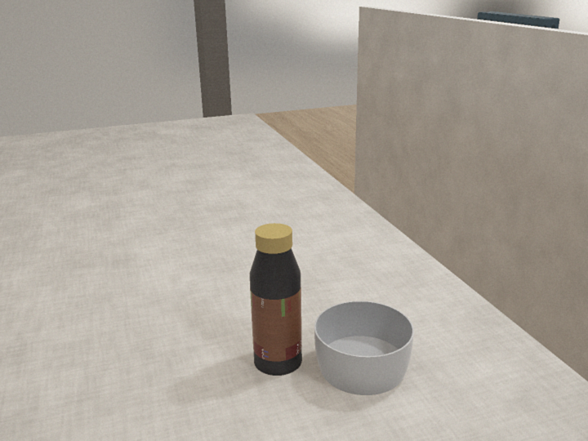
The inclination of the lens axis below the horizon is 24 deg.
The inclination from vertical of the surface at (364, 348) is 90 deg.
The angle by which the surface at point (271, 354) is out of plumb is 0 deg.
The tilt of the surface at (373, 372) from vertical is 3 deg.
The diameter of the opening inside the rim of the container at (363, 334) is 3 inches.
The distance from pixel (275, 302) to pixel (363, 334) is 4 inches.
